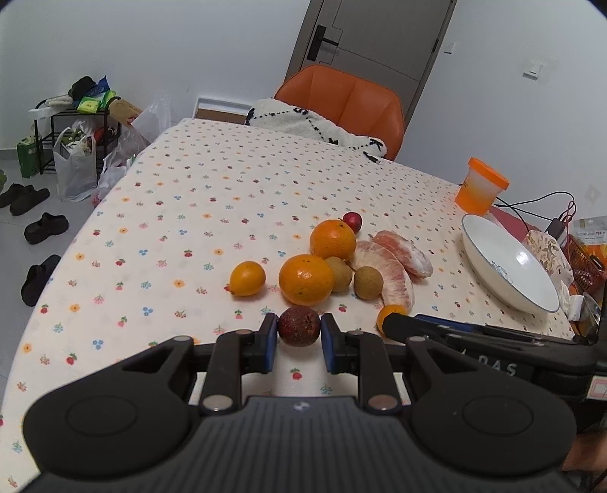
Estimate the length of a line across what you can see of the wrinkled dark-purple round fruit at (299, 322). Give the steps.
Physical size ≈ 2.2 cm
Edge pixels: (299, 305), (299, 347)
Size in the image = 347 − 305 = 42 px
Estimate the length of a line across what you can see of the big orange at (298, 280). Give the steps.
Physical size ≈ 4.1 cm
Edge pixels: (278, 280), (335, 280)
Size in the image = 335 − 278 = 57 px
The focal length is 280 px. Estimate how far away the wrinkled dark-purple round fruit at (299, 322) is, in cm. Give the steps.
Depth = focal length × physical size / size in the image = 280 × 2.2 / 42 = 14.7 cm
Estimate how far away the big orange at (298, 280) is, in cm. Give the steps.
Depth = focal length × physical size / size in the image = 280 × 4.1 / 57 = 20.1 cm
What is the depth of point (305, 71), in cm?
87.6
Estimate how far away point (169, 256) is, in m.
0.205
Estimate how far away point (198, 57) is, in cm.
125.2
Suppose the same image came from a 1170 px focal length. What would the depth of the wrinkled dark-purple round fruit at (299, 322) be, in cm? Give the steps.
Depth = focal length × physical size / size in the image = 1170 × 2.2 / 42 = 61.3 cm
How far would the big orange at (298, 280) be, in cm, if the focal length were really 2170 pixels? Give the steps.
Depth = focal length × physical size / size in the image = 2170 × 4.1 / 57 = 156.1 cm
